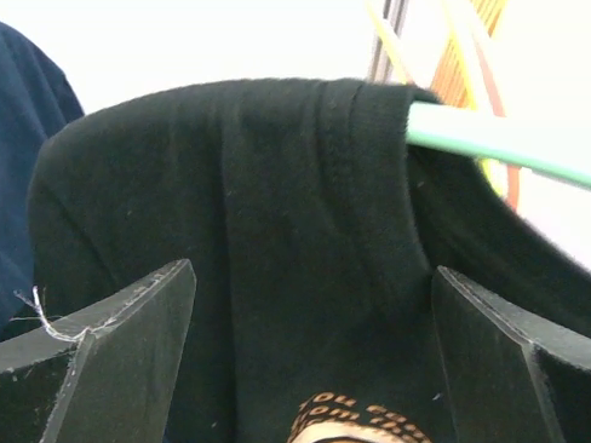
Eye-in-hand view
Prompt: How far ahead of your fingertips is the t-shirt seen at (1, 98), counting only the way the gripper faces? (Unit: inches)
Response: Approximately 7.0 in.

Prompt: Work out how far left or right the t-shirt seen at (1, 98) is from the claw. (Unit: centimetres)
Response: Left by 20.9 cm.

